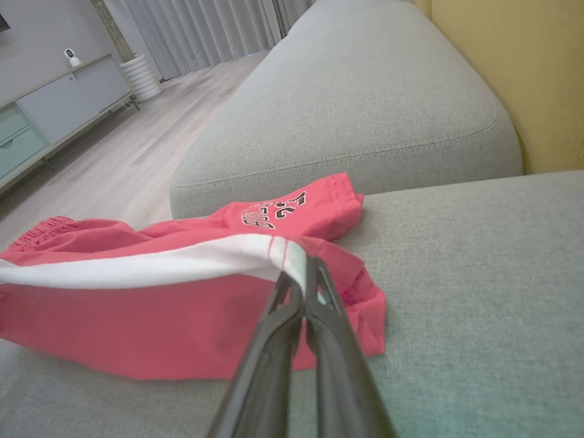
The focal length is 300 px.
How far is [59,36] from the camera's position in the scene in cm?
260.1

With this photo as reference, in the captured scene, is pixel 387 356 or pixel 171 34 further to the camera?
pixel 171 34

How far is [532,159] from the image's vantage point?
0.387 meters

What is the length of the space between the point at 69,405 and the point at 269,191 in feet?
1.111

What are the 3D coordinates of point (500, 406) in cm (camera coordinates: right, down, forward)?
(8.7, 7.8, 11.4)

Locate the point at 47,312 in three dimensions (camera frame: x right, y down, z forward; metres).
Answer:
(-0.163, 0.062, 0.195)

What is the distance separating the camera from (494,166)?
37.8cm

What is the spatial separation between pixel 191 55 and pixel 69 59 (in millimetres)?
1346

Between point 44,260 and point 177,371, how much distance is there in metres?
0.113

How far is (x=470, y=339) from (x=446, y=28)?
972 mm

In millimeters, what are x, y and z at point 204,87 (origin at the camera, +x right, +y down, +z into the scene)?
(-782, -1179, 2803)

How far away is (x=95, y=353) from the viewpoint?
0.601 ft

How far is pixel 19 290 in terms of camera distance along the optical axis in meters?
0.199

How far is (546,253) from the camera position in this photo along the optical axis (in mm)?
166

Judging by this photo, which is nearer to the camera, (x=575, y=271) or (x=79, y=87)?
(x=575, y=271)

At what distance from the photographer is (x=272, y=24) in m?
3.187

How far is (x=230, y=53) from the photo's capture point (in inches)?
137.50

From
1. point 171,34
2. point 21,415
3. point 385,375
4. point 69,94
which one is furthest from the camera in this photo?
point 171,34

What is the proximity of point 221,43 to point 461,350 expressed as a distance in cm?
396.2

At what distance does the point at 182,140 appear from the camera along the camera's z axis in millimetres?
1807

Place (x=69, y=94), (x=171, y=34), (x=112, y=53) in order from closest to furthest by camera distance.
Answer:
(x=69, y=94)
(x=112, y=53)
(x=171, y=34)

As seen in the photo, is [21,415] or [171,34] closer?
[21,415]

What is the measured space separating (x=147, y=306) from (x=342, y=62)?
64.3 centimetres
